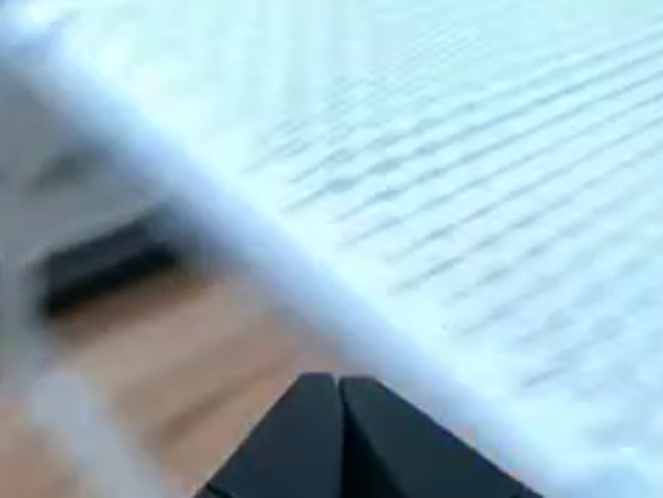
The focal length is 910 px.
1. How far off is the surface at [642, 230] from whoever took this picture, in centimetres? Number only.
23.4
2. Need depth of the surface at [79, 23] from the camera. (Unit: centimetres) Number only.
25.0
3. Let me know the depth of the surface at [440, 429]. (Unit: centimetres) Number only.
8.9
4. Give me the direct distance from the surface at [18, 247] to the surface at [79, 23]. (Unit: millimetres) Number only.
106
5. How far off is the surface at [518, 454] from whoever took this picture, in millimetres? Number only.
165
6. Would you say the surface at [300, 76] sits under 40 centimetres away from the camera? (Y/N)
Y
